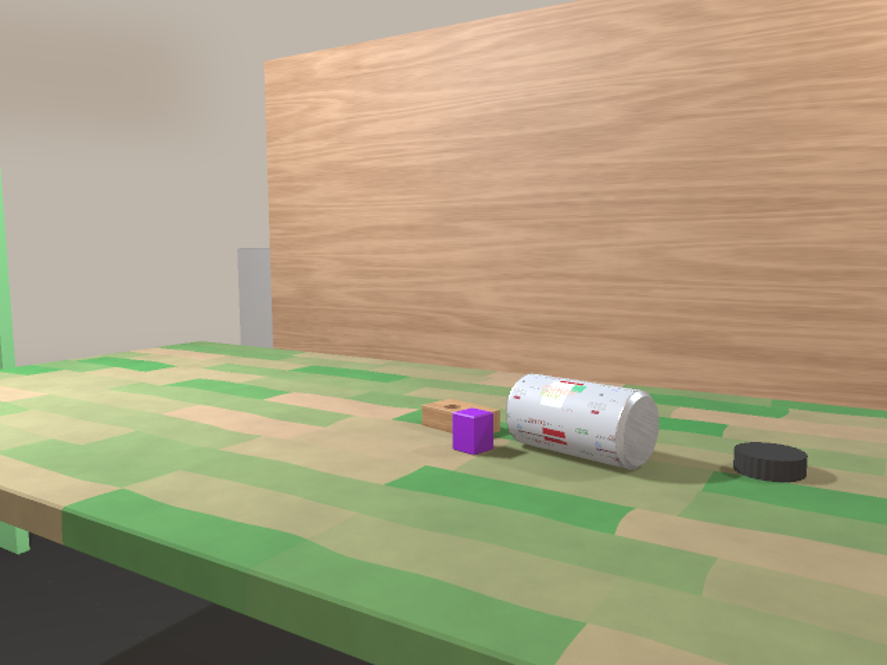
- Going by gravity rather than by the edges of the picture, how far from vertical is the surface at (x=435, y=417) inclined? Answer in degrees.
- About 0°.
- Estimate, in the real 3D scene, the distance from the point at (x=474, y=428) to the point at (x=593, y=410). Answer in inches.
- About 4 inches.
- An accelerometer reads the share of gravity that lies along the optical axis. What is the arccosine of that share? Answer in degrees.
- About 83°.
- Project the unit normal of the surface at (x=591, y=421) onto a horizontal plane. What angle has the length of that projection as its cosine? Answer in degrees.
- About 15°.
